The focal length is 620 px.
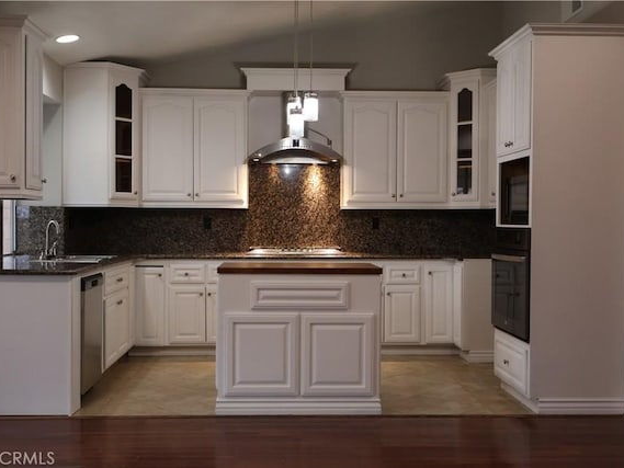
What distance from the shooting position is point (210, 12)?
16.2 ft

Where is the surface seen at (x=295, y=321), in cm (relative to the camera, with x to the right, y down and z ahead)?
(-10, 53, 371)

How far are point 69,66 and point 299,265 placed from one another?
2940 millimetres

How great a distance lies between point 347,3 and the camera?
533 centimetres

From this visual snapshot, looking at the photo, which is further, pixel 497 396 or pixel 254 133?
pixel 254 133

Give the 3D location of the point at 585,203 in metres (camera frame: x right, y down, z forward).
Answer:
(1.69, -0.19, 3.85)

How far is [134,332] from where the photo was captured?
5394 mm

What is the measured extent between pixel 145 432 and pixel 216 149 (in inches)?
115

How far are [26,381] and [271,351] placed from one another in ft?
4.78

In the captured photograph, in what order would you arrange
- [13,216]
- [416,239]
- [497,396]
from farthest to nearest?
[416,239], [13,216], [497,396]

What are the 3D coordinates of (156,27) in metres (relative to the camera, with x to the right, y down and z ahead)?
(-1.28, -1.69, 5.05)

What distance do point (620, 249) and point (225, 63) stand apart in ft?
12.7

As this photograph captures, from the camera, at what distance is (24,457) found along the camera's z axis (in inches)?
119

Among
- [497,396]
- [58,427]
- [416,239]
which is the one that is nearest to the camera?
[58,427]

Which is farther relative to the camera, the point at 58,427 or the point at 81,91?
the point at 81,91

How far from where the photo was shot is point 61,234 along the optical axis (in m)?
5.28

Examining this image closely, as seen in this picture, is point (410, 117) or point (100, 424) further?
point (410, 117)

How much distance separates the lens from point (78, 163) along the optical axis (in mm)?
5290

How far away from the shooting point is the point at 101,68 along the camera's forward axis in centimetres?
525

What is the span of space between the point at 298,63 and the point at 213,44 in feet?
2.71

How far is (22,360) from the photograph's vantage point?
3628 millimetres

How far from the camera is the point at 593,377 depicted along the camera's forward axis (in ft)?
12.6

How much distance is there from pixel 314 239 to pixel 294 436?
287cm
